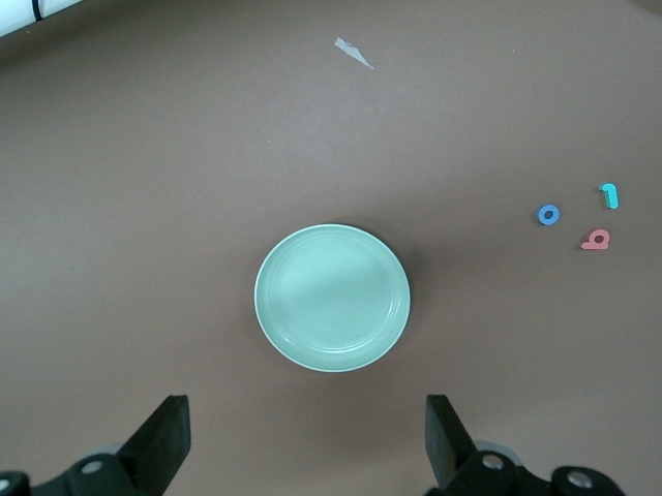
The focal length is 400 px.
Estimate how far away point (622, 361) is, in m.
0.53
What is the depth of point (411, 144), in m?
0.48
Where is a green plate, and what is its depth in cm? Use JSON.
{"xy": [332, 286], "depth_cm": 52.1}
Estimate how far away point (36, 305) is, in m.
0.55
